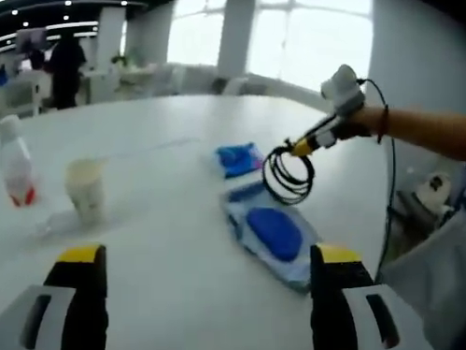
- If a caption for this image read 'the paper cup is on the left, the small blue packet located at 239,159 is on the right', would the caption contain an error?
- no
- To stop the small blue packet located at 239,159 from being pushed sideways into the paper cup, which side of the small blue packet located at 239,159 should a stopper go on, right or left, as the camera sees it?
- left
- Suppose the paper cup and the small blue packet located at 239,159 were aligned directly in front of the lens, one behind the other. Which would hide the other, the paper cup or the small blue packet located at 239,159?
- the paper cup
